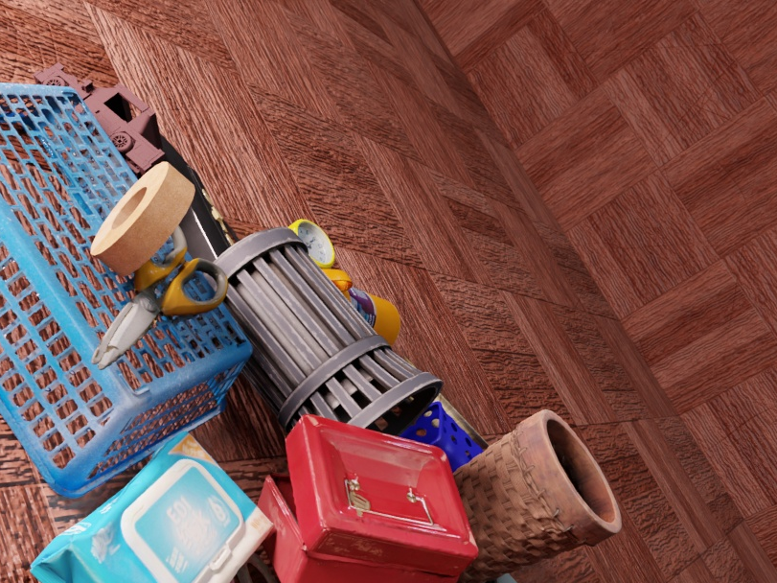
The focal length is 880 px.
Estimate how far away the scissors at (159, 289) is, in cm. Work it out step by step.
Edge pixels: (203, 258), (100, 368)
True size across the line of sight ≈ 12.3 cm
Size in the image = √((203 − 100)² + (368 − 258)²) = 151 px
Depth = focal length × true size / size in the image = 880 × 12.3 / 151 = 71.7 cm
